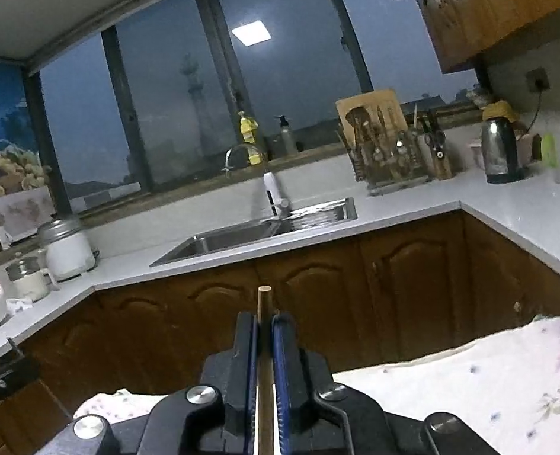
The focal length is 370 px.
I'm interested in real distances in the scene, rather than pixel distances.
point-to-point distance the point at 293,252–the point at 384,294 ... 35 centimetres
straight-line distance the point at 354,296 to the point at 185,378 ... 78 centimetres
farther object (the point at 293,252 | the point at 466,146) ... The point at 466,146
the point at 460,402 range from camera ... 36 centimetres
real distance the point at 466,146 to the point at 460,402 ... 146 centimetres
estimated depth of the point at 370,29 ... 166 centimetres
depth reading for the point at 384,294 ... 121 centimetres
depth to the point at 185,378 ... 140 centimetres
